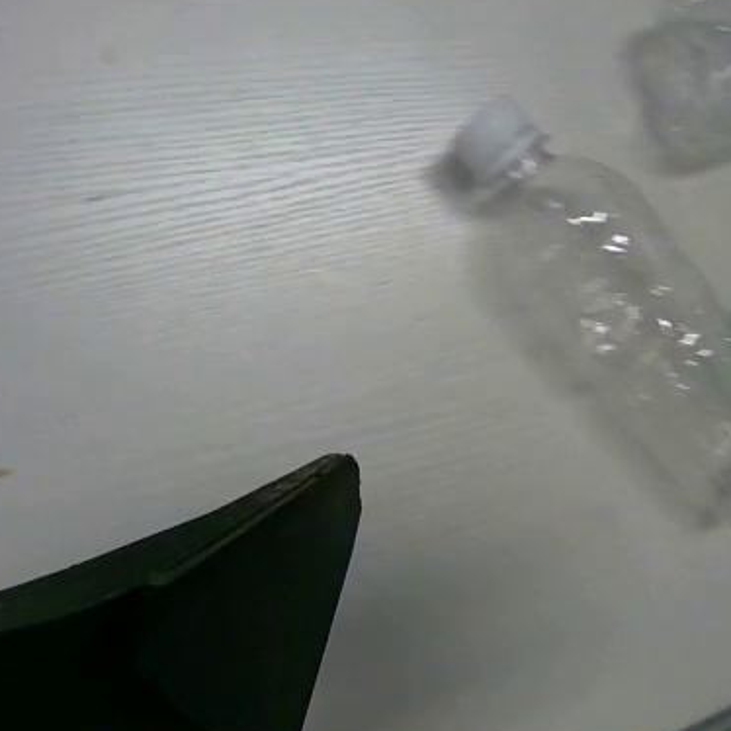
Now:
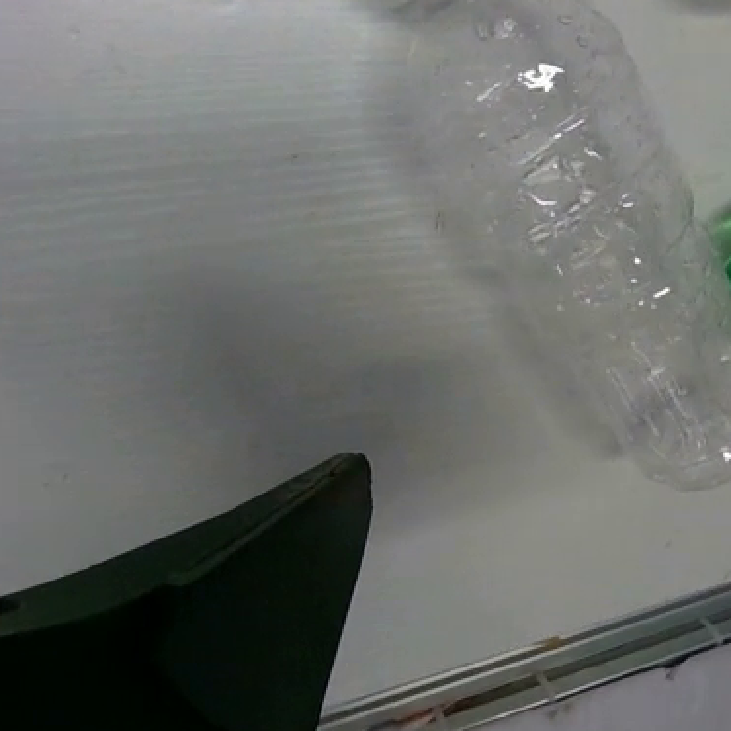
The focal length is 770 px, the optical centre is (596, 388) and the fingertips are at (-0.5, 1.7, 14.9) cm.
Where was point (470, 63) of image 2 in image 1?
[537, 232]
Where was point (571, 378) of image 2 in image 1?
[658, 458]
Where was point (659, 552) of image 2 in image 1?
out of view
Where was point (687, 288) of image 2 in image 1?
[729, 366]
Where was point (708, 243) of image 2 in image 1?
out of view
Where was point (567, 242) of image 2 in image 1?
[634, 345]
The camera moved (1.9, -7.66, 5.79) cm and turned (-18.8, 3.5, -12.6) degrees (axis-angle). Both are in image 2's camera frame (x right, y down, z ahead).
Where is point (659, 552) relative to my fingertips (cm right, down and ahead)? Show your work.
Same point in image 1: out of view, so can't triangulate
Depth ≈ 36.6 cm
Right of the camera = (x - centre x) × depth / focal length = (659 - 596) × 36.6 / 770 = 3.0 cm
Down from the camera = (y - centre y) × depth / focal length = (552 - 388) × 36.6 / 770 = 7.8 cm
From the fingertips = (right, down, depth) - fingertips = (3.0, 7.8, 36.6) - (-0.5, 1.7, 14.9) = (3.5, 6.1, 21.7) cm
Between the fingers? no
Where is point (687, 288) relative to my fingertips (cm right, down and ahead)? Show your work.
Same point in image 1: (729, 366)
Lens distortion: small
Corrected for the turn = (729, 366) rotated by (18.8, -3.5, 12.6) degrees = (718, 132)
Shift in y = 132 - 288 = -156 px
Pixels from centre = 132 - 388 = -256 px
Depth = (focal length × move down - pixels from centre × move ahead) / shift = (770 × (-7.66) - (-256) × 5.79) / (-156) = (-5898.2 - (-1482.24)) / (-156) = -4415.96 / (-156) = 28.3 cm
Right of the camera = (x - centre x) × depth / focal length = (687 - 596) × 28.3 / 770 = 3.3 cm
Down from the camera = (y - centre y) × depth / focal length = (288 - 388) × 28.3 / 770 = -3.7 cm
From the fingertips = (right, down, depth) - fingertips = (3.3, -3.7, 28.3) - (-0.5, 1.7, 14.9) = (3.8, -5.4, 13.4) cm
Between the fingers? no
